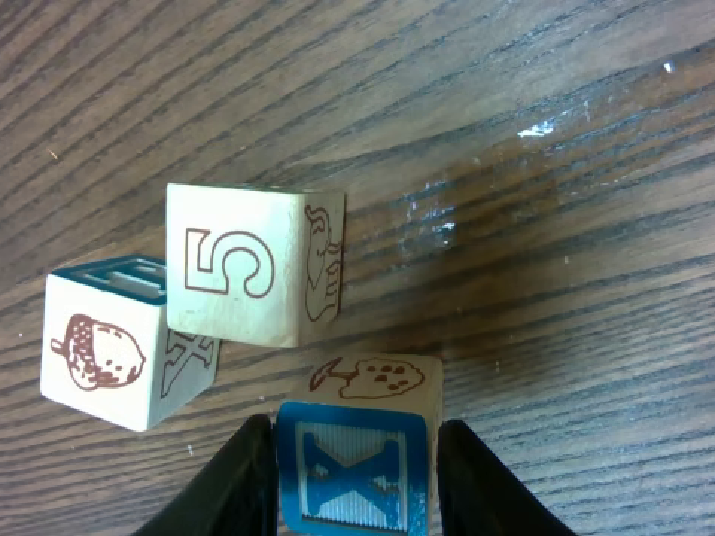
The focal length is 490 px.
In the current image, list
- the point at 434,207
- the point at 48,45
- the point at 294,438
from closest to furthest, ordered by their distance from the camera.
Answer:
the point at 294,438 → the point at 434,207 → the point at 48,45

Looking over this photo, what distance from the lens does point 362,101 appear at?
0.11m

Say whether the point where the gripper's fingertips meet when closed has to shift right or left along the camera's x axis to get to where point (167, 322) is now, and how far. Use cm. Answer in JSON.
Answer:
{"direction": "left", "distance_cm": 4.4}

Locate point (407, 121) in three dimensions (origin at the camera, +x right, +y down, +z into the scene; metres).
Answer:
(0.012, -0.034, 0.111)

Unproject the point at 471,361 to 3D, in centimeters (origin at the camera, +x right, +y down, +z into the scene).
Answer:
(2.8, 2.3, 11.7)

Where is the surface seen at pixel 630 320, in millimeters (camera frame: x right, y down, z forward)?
(61, 12, 106)

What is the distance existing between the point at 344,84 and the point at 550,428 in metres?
0.10

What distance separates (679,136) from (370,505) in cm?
9.5

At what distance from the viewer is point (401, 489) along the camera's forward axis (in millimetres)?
83

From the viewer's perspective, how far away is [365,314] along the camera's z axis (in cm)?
12.2

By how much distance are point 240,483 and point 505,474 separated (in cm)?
3.9

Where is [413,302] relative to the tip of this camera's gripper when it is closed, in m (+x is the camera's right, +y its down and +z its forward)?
(0.011, -0.026, 0.023)

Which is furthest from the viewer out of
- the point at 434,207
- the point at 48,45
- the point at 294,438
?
the point at 48,45

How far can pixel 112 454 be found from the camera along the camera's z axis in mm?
151

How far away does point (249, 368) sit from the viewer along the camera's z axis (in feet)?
0.44

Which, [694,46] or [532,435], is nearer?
[694,46]

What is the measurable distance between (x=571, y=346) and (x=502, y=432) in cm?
2.7

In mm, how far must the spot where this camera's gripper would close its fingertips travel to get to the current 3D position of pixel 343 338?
34

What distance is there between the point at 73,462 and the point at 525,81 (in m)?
0.17

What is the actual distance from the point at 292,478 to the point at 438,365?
42 millimetres

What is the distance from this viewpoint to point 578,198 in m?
0.10

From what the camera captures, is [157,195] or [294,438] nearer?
[294,438]

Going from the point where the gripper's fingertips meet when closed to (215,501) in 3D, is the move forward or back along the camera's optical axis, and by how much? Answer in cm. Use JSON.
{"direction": "back", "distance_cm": 3.1}

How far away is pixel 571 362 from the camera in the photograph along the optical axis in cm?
11.0

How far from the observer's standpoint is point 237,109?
4.78 inches

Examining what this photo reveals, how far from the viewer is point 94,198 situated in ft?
0.45

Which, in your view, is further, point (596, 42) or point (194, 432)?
point (194, 432)
